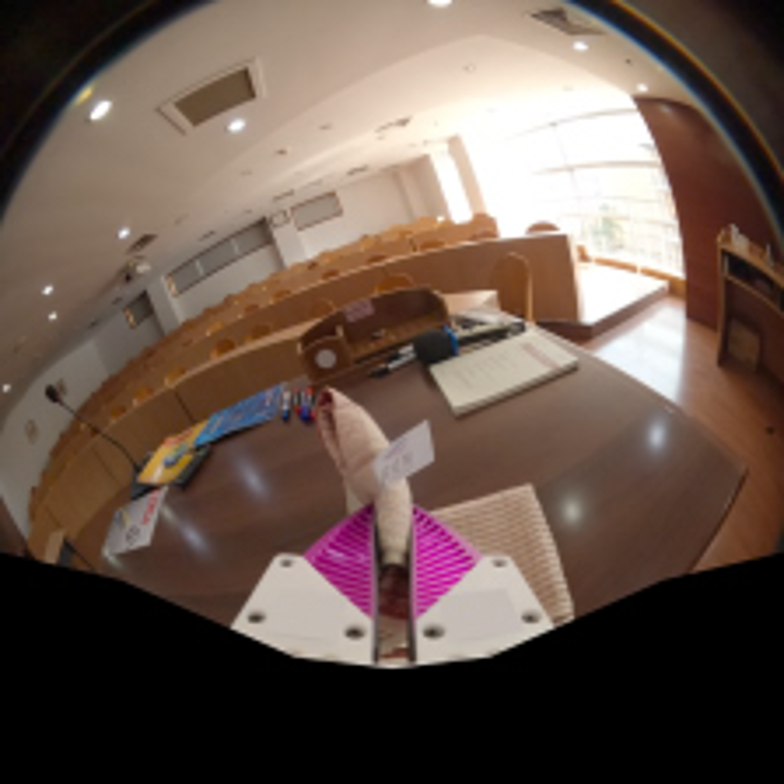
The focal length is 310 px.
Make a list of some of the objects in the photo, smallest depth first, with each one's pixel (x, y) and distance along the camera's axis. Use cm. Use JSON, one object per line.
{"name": "open notebook", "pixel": [477, 379], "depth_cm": 54.0}
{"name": "black microphone", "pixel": [439, 344], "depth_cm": 65.3}
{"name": "yellow booklet", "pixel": [176, 453], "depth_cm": 72.1}
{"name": "blue booklet", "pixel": [260, 407], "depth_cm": 77.9}
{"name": "wooden desk organizer", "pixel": [376, 327], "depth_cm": 84.5}
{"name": "wooden chair", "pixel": [509, 278], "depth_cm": 195.0}
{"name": "wooden chair", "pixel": [393, 281], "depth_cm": 263.4}
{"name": "wooden chair", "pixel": [323, 306], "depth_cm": 275.0}
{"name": "wooden chair", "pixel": [222, 348], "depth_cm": 313.7}

